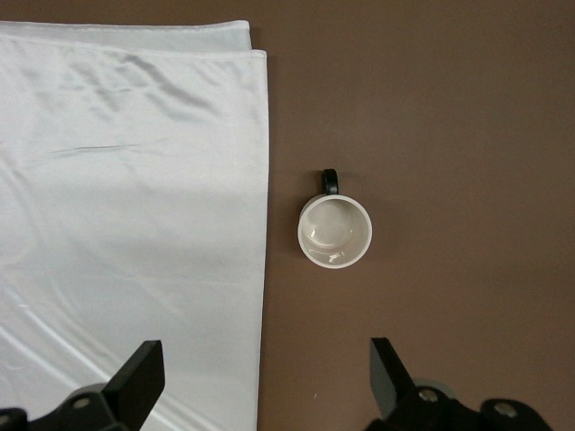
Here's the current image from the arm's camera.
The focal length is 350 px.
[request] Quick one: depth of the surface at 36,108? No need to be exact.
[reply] It's 51 centimetres away.
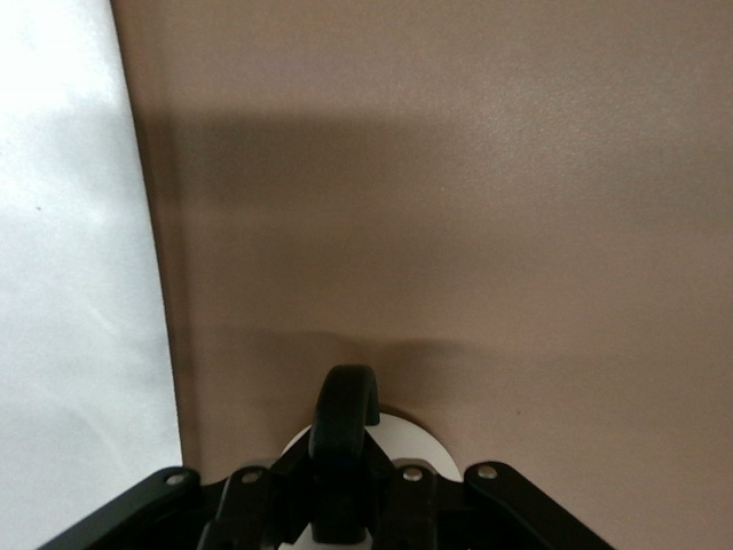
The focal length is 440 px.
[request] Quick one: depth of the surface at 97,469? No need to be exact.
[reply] It's 21 centimetres away.
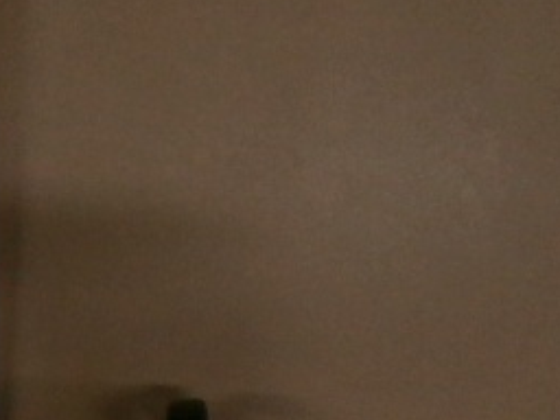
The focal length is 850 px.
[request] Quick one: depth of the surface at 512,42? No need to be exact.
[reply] It's 37 centimetres away.
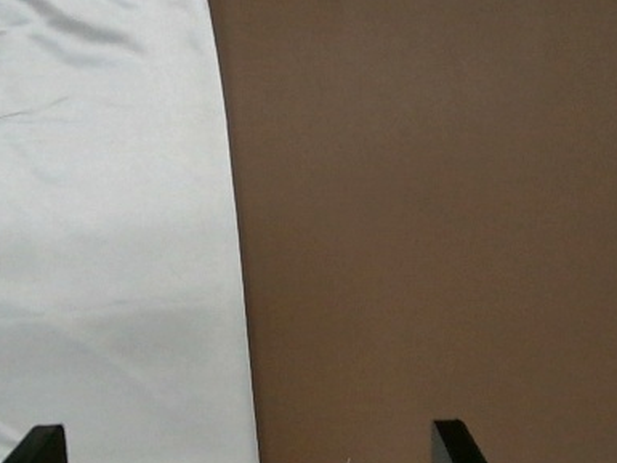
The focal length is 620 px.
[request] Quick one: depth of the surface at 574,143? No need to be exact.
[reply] It's 62 centimetres away.
